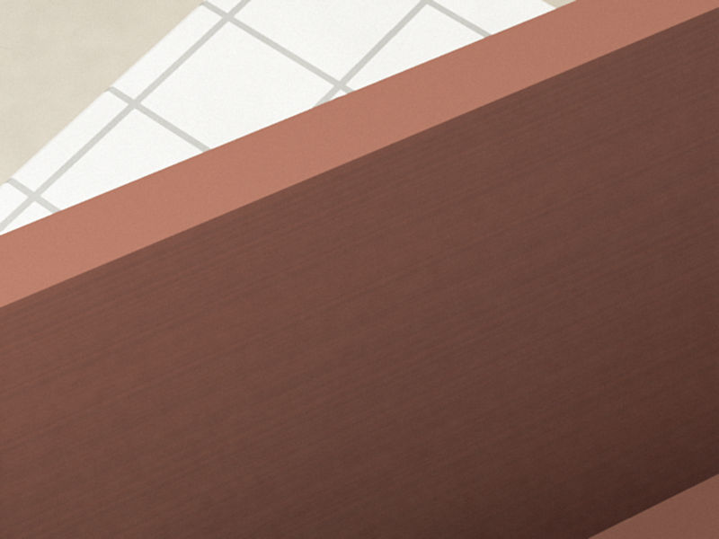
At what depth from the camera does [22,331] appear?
342mm

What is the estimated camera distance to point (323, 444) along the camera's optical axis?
1.409 feet

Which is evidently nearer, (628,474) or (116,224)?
(116,224)

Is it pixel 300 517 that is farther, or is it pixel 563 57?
pixel 300 517

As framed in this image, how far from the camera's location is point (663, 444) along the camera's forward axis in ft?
1.727

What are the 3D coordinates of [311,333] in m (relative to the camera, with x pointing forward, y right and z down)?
(0.391, -0.009, 0.012)

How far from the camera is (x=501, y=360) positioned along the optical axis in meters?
0.441

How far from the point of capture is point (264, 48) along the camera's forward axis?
25.73 inches

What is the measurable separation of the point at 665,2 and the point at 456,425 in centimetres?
12.3

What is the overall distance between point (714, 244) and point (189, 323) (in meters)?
0.139

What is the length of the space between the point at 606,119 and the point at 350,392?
8.0cm

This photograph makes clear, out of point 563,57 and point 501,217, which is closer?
point 563,57

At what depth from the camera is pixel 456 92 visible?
361 millimetres

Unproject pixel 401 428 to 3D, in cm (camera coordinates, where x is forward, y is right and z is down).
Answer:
(44.2, 0.9, 3.5)

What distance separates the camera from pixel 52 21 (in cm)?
184.8

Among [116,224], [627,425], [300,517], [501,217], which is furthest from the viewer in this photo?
[627,425]

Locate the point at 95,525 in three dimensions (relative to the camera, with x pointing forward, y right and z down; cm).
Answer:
(40.7, -5.3, 5.2)

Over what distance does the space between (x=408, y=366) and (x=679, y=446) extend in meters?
0.137

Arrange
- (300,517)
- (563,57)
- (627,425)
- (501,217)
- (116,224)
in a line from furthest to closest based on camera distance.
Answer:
(627,425)
(300,517)
(501,217)
(563,57)
(116,224)

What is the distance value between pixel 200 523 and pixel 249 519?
14 mm

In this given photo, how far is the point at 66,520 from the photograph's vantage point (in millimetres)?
400

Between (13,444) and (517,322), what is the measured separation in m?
0.117

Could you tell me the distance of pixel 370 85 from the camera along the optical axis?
0.361 metres
